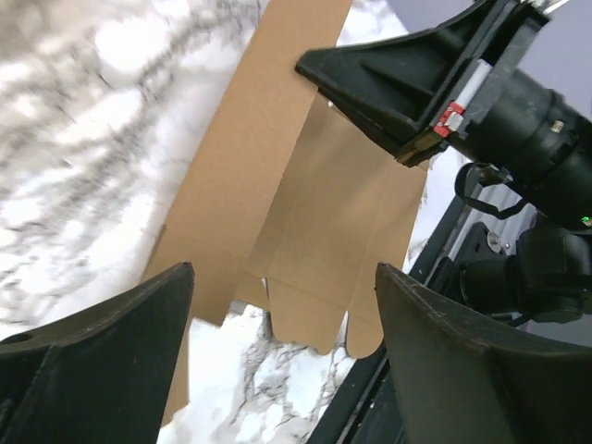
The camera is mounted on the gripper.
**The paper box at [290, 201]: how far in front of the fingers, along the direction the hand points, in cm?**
Roughly 15.0 cm.

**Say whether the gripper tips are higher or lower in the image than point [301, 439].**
Higher.

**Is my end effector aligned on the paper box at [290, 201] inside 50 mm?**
No.

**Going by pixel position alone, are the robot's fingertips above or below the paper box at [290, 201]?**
Below.

